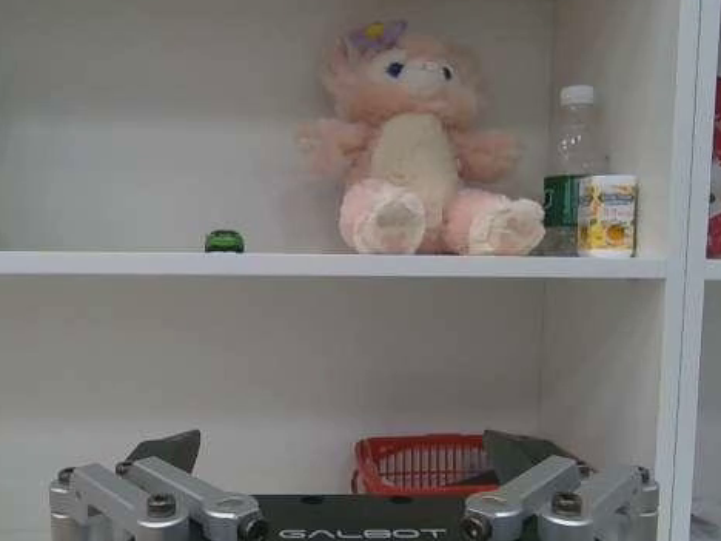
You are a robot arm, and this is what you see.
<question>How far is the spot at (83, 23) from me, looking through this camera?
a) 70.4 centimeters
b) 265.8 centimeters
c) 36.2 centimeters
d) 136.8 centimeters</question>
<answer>a</answer>
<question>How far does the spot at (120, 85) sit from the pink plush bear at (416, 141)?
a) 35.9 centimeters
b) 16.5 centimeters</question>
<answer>a</answer>
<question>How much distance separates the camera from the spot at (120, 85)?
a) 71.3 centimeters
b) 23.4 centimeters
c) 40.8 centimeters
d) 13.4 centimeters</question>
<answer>a</answer>
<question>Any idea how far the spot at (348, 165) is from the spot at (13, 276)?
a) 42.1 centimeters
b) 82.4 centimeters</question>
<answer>a</answer>
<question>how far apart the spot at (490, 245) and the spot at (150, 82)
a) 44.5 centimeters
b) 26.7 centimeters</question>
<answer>a</answer>
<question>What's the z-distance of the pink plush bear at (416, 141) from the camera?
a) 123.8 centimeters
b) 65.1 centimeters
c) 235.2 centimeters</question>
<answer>b</answer>
